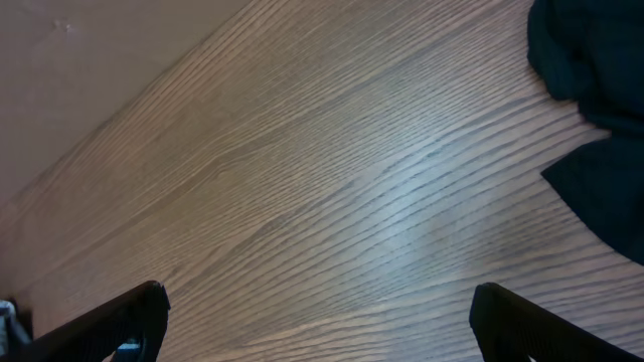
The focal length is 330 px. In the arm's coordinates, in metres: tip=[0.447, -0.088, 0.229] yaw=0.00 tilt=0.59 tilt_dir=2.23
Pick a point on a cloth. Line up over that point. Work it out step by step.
Cloth: at (585, 31)
Going straight down, the gripper lands at: (414, 223)
Offset right in the image ≈ 0.129 m
Offset up in the image ≈ 0.151 m
Image right, in the arm's axes = (cos(yaw), sin(yaw)) = (cos(0.00), sin(0.00)) = (1.000, 0.000)
Image up, in the arm's axes = (-sin(yaw), cos(yaw)) = (0.000, 1.000)
Move = offset right × image right + offset up × image up = 0.129 × (1.000, 0.000) + 0.151 × (0.000, 1.000) = (0.129, 0.151) m
New position = tip + move = (0.447, -0.088) + (0.129, 0.151) = (0.576, 0.063) m
Distance to move = √(0.129² + 0.151²) = 0.199 m
Lined up already (within 0.02 m)? 0.199 ≥ 0.02, so no
